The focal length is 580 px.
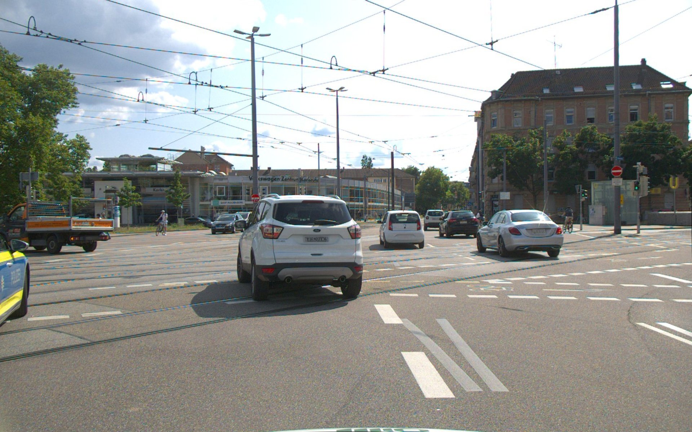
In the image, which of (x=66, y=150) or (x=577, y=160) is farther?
(x=577, y=160)

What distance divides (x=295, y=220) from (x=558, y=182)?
7263cm

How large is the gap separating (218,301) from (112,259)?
11.4 metres

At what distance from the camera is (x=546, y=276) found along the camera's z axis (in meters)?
12.9

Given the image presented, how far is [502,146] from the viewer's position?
225 feet

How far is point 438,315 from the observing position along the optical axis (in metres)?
8.23

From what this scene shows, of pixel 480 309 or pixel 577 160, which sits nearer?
pixel 480 309

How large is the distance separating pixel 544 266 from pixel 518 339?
860cm

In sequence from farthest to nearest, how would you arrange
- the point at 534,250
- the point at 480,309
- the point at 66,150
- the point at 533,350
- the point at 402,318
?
the point at 66,150 → the point at 534,250 → the point at 480,309 → the point at 402,318 → the point at 533,350

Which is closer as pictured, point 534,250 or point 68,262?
point 534,250

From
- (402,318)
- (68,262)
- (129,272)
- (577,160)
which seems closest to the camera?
(402,318)

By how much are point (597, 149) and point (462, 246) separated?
59.2 metres

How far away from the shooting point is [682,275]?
13.4 metres

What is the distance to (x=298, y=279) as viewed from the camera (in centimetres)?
865

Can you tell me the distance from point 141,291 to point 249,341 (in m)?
5.19

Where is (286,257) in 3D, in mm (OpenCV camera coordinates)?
(-960, 638, 8598)

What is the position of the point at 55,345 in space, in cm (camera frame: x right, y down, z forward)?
(-328, 140, 644)

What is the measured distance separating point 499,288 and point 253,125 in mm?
32776

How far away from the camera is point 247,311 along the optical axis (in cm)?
844

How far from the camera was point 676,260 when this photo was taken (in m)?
16.8

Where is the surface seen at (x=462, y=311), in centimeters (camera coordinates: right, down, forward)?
(162, 139, 855)

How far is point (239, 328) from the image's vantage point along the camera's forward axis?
7.28 metres

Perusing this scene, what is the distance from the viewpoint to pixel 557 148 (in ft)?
249
